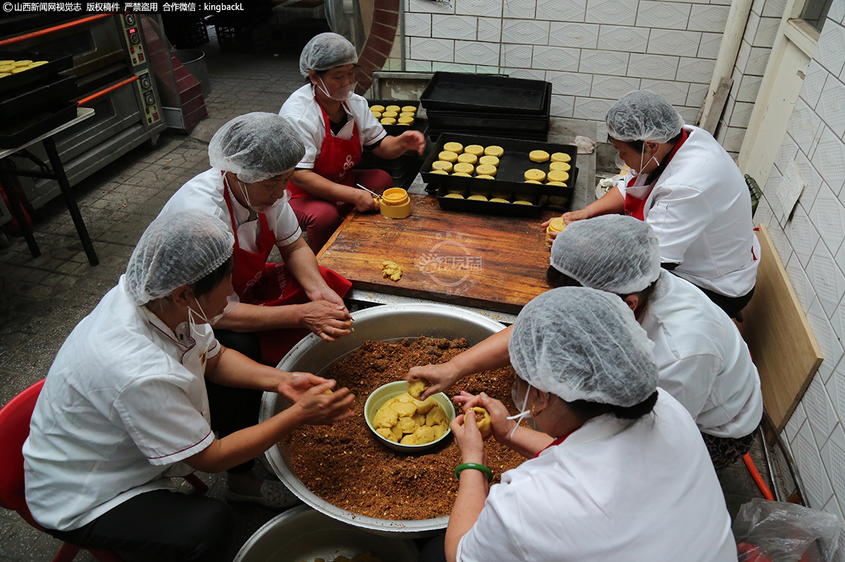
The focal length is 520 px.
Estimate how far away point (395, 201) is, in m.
3.137
